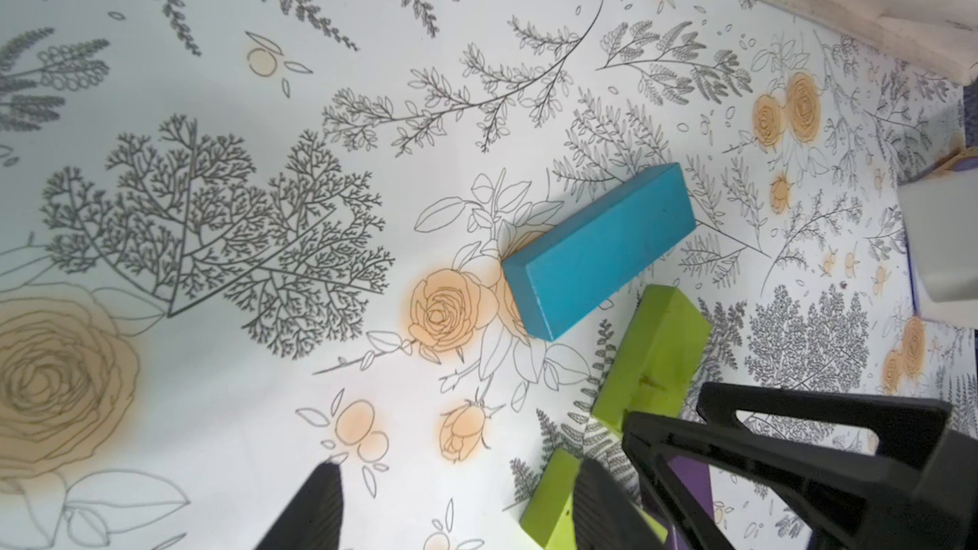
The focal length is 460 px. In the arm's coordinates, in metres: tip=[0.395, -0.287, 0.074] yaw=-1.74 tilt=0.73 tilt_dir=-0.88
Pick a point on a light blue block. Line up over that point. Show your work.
Light blue block: at (572, 268)
Spot straight below the gripper: (366, 409)
Offset right in the image ≈ 0.070 m
Offset up in the image ≈ 0.040 m
Image right, in the arm's axes = (cos(yaw), sin(yaw)) = (cos(-1.74), sin(-1.74)) = (-0.168, -0.986)
Image up, in the arm's axes = (-sin(yaw), cos(yaw)) = (0.986, -0.168)
Move = offset right × image right + offset up × image up = 0.070 × (-0.168, -0.986) + 0.040 × (0.986, -0.168) = (0.028, -0.076) m
New position = tip + move = (0.395, -0.287) + (0.028, -0.076) = (0.423, -0.363) m
Length of the move = √(0.028² + (-0.076)²) = 0.081 m
Lined up before moving (within 0.02 m)? 0.081 ≥ 0.02, so no
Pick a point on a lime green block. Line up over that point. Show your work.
Lime green block: at (662, 347)
Spot straight below the gripper: (366, 409)
Offset right in the image ≈ 0.118 m
Offset up in the image ≈ 0.009 m
Image right, in the arm's axes = (cos(yaw), sin(yaw)) = (cos(-1.74), sin(-1.74)) = (-0.168, -0.986)
Image up, in the arm's axes = (-sin(yaw), cos(yaw)) = (0.986, -0.168)
Move = offset right × image right + offset up × image up = 0.118 × (-0.168, -0.986) + 0.009 × (0.986, -0.168) = (-0.011, -0.118) m
New position = tip + move = (0.395, -0.287) + (-0.011, -0.118) = (0.384, -0.405) m
Length of the move = √((-0.011)² + (-0.118)²) = 0.119 m
Lined up before moving (within 0.02 m)? 0.119 ≥ 0.02, so no
